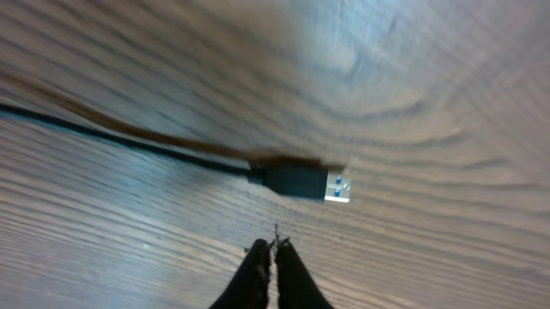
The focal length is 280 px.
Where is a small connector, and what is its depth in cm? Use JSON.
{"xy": [296, 180], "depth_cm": 13.7}
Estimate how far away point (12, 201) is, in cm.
13.8
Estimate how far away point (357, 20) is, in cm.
10.3
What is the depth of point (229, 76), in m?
0.111
